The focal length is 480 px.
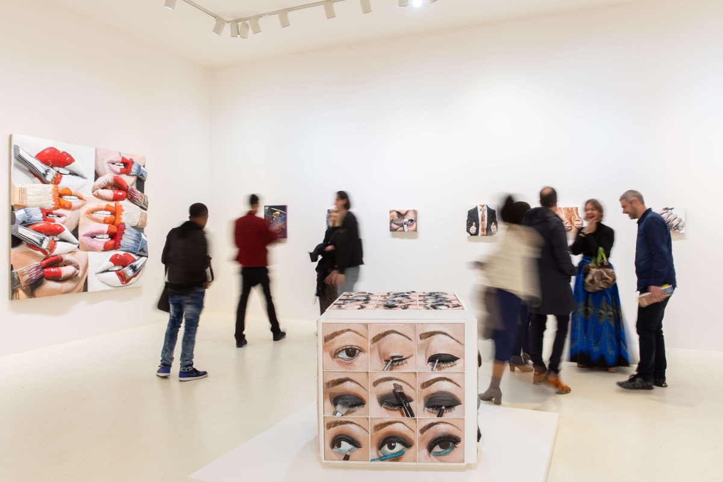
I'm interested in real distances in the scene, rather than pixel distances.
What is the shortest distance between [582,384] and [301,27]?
5203 mm

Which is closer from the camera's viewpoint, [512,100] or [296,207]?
[512,100]

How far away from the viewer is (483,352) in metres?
5.10

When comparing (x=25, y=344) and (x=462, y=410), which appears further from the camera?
(x=25, y=344)

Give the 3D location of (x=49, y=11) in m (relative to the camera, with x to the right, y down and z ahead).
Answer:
(-3.47, -2.56, 5.31)

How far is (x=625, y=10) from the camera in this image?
533 cm

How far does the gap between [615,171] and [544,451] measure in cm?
378

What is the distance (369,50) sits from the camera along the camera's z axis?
21.3 feet

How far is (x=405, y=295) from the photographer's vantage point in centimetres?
302

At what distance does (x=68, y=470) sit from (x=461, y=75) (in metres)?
5.58

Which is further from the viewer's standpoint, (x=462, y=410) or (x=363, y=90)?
(x=363, y=90)

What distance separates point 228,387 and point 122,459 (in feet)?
4.22

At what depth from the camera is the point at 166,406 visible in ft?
11.7

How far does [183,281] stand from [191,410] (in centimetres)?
107

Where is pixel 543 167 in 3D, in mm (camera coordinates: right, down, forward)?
(2159, -874, 5648)

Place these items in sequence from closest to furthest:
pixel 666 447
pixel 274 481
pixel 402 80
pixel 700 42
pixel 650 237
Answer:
1. pixel 274 481
2. pixel 666 447
3. pixel 650 237
4. pixel 700 42
5. pixel 402 80

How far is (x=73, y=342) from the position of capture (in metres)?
5.54

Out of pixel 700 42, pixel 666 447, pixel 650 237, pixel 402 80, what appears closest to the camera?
pixel 666 447

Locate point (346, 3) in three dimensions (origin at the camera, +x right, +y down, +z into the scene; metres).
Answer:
(-0.18, -2.72, 5.46)

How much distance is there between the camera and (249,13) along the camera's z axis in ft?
19.0

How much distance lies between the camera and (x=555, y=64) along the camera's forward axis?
5.59 m

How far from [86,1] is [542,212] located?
211 inches

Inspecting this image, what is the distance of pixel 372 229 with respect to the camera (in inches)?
255
